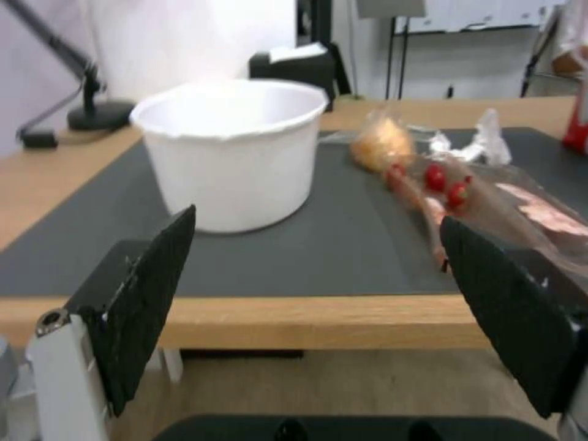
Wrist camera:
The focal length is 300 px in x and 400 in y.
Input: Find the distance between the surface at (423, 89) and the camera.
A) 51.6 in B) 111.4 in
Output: B
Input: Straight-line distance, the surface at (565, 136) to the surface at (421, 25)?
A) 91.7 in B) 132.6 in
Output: A
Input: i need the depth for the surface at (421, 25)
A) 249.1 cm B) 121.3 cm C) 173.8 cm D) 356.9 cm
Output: A
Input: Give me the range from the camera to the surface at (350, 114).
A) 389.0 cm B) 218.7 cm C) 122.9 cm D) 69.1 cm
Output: D
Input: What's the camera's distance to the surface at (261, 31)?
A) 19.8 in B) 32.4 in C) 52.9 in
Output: B
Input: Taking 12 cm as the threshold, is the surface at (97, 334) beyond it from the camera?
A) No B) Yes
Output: A
